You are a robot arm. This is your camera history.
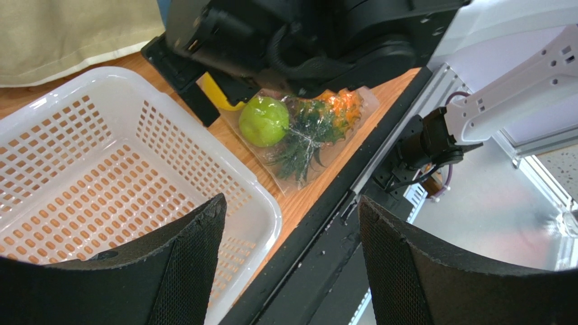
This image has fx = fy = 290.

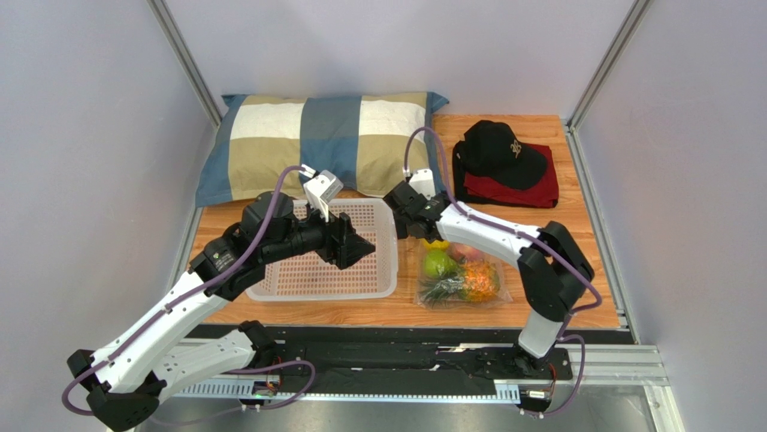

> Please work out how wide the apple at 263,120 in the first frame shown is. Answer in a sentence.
My estimate is 6.9 cm.
